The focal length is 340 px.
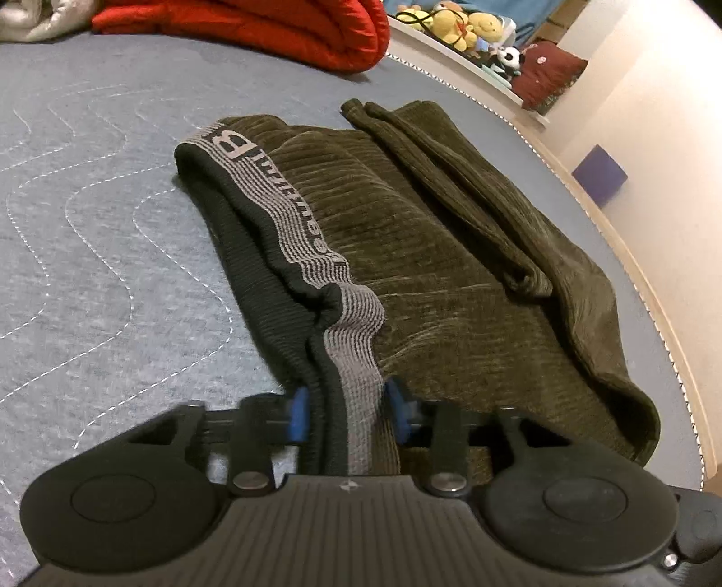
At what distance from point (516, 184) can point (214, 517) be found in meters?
0.695

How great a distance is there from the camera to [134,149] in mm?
198

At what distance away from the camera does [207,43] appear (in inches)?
15.73

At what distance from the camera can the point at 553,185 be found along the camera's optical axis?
2.716 ft

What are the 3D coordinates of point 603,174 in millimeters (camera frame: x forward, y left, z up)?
(1011, -1043, 534)

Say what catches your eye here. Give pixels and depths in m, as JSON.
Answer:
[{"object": "red rolled duvet", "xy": [270, 22], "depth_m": 0.410}, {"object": "purple box", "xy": [600, 176], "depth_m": 1.023}]

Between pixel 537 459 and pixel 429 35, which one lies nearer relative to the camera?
pixel 537 459

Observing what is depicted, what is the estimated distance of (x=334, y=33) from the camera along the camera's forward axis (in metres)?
0.443

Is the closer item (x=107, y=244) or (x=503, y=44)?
(x=107, y=244)

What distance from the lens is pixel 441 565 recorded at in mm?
40

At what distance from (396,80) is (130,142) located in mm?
711

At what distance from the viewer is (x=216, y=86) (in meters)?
0.309

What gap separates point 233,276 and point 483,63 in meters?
1.510

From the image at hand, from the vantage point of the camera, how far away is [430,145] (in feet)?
0.976

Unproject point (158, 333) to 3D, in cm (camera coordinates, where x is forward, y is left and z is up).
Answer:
(14.0, 9.0, -1.4)

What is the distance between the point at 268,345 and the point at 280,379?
0.017 m

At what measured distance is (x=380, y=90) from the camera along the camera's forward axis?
556 millimetres

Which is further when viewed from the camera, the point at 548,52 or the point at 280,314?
the point at 548,52
